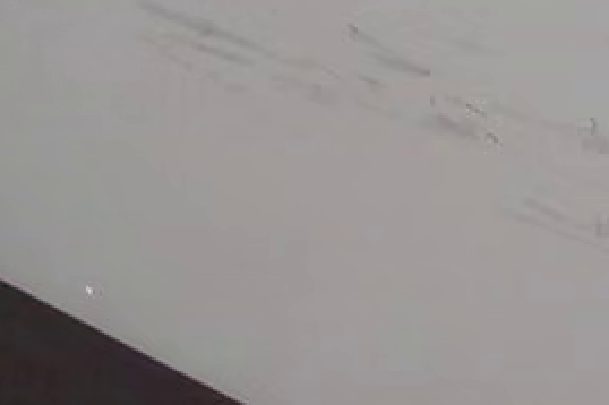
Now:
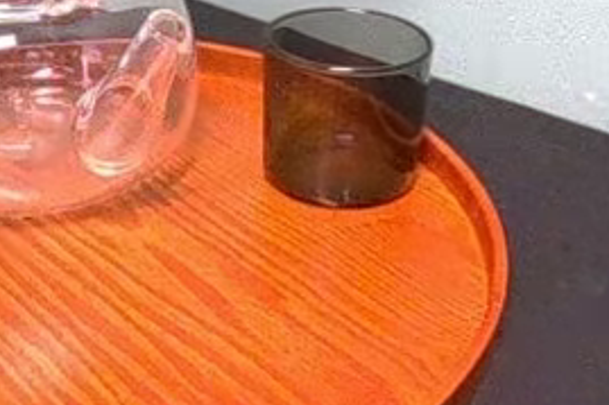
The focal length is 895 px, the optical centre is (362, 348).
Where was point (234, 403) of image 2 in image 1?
out of view
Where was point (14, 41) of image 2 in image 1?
out of view
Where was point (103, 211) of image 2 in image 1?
out of view
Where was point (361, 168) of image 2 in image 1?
out of view
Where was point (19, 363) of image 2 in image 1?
out of view
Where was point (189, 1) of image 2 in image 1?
out of view
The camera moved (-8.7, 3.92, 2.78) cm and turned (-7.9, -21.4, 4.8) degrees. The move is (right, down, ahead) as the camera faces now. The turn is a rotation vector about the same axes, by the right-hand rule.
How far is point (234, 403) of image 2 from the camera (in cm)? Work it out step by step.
Match in image 1: out of view, so can't triangulate
Depth by eye ≈ 26.7 cm
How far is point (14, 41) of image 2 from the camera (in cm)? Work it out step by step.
Match in image 1: out of view, so can't triangulate
Depth by eye ≈ 29.6 cm
